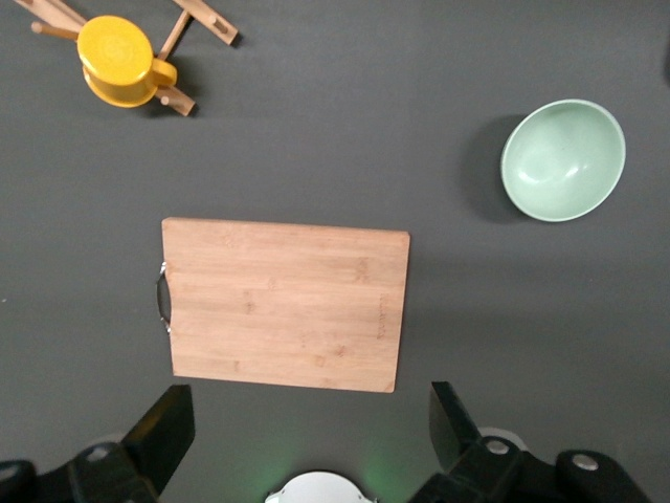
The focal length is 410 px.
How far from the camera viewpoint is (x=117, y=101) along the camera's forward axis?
45.2 cm

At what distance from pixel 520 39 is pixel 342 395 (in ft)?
1.72

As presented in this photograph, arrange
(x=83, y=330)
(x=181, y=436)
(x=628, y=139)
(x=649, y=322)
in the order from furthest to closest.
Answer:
(x=83, y=330) → (x=649, y=322) → (x=628, y=139) → (x=181, y=436)

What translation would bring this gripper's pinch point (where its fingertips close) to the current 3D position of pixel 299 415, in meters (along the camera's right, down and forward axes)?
(-0.048, 0.181, 0.454)

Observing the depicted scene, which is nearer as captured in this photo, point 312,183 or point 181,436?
point 181,436

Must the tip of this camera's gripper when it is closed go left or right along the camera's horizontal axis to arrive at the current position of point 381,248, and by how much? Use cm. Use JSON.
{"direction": "right", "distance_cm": 6.7}

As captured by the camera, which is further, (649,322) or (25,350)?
(25,350)

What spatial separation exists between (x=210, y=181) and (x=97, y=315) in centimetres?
27.0

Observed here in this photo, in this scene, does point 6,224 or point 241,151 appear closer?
point 241,151

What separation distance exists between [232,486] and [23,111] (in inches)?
24.73

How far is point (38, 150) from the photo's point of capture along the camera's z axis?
53.4 cm

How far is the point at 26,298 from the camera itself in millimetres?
591

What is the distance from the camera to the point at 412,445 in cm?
62.2

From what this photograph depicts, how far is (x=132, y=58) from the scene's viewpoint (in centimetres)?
40.7

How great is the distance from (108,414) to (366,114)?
60.0 cm

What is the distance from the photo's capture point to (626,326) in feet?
1.82

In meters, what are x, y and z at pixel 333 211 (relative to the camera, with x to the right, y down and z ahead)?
(-0.006, -0.059, 0.534)

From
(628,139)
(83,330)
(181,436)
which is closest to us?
(181,436)

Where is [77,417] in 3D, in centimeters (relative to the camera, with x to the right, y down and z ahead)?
(-41.6, 25.8, 64.2)

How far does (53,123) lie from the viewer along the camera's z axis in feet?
1.72

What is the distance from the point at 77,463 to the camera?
103mm

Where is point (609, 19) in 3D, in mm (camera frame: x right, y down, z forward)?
(310, -270, 460)

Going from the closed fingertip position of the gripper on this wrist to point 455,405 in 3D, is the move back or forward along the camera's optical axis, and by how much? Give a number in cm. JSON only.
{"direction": "back", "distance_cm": 3.4}

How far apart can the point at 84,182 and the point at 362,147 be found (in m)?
0.38

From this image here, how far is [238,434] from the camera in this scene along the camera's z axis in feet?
2.08

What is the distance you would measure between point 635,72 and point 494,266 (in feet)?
0.91

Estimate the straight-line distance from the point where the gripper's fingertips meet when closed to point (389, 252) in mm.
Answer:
384
